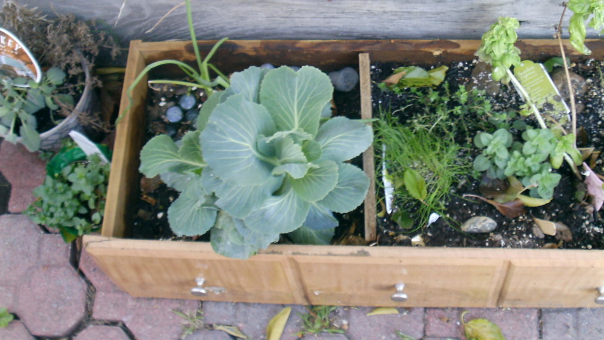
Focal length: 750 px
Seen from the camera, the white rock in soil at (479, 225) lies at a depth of 5 feet.
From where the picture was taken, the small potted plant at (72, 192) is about 5 feet away.
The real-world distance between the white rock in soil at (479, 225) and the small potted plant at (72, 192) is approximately 3 feet.
